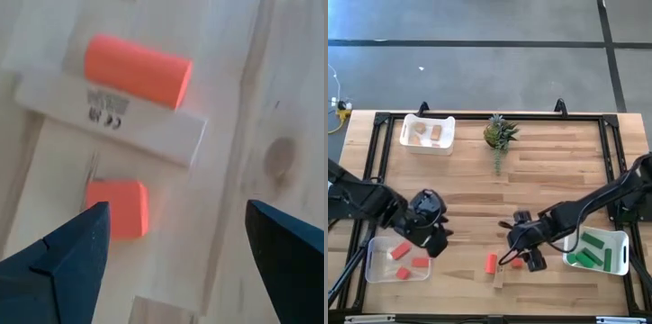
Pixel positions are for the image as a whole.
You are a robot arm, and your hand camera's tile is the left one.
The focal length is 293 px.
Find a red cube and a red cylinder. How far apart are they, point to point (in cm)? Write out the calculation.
Red cube: at (118, 209), depth ≈ 15.6 cm
Red cylinder: at (138, 69), depth ≈ 17.5 cm
Difference across the image ≈ 8.1 cm
Depth difference = 17.5 - 15.6 = 1.9 cm
Straight-line distance = √(difference across the image² + depth difference²) = √(8.1² + 1.9²) = 8.3 cm
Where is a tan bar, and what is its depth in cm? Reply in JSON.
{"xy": [110, 114], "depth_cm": 18.4}
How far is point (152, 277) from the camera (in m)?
0.180
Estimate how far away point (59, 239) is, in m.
0.075
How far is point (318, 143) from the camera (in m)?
0.183
